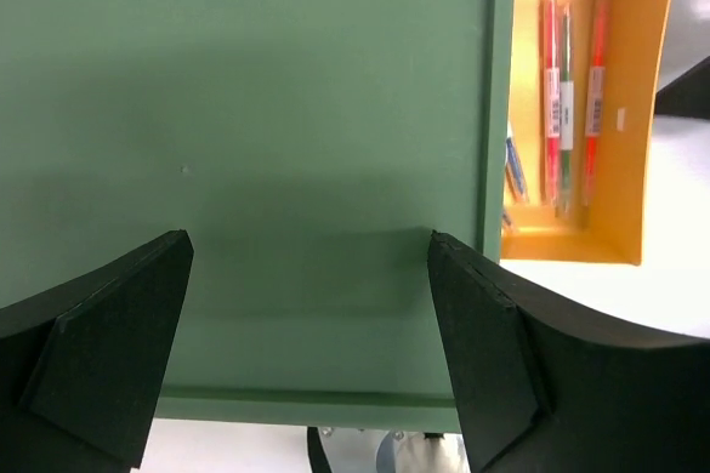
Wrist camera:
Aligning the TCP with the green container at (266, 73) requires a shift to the left.
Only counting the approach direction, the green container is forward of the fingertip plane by 3.8cm.
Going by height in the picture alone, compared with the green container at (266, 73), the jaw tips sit lower.
